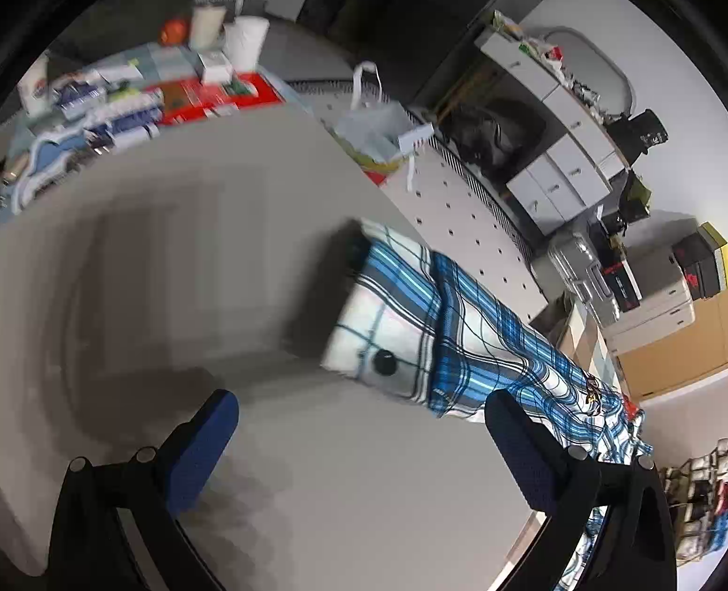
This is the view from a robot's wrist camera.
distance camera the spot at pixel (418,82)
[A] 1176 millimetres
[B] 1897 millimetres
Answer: A
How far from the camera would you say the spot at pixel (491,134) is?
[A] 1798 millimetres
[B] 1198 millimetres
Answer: B
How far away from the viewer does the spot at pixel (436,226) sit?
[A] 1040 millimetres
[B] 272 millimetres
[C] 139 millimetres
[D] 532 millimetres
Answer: A
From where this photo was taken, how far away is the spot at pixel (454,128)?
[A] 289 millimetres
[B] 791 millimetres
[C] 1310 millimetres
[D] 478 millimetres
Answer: C
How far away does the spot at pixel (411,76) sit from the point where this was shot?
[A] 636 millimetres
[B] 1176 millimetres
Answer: B
